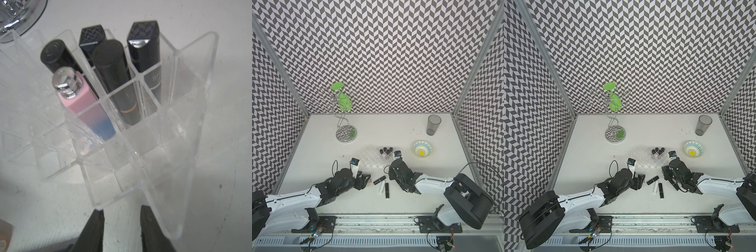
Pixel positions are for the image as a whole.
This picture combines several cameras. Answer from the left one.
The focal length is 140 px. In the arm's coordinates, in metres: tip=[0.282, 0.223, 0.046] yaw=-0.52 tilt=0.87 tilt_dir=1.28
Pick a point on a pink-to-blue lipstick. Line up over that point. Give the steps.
Pink-to-blue lipstick: at (86, 109)
Going straight down, the gripper lands at: (130, 208)
Gap right in the picture: about -0.016 m
Gap up in the picture: about 0.061 m
Picture right, in the arm's axes = (cos(yaw), sin(yaw)) = (cos(-0.52), sin(-0.52)) = (0.868, -0.497)
Picture up, in the arm's axes = (-sin(yaw), cos(yaw)) = (0.497, 0.868)
Move = gap right * picture right + gap up * picture up = -0.016 * (0.868, -0.497) + 0.061 * (0.497, 0.868) = (0.016, 0.061) m
Goal = tip + move = (0.282, 0.223) + (0.016, 0.061) = (0.298, 0.284) m
Distance to move = sqrt(0.016^2 + 0.061^2) = 0.063 m
Lined up before the move (within 0.02 m)? 0.063 >= 0.02, so no
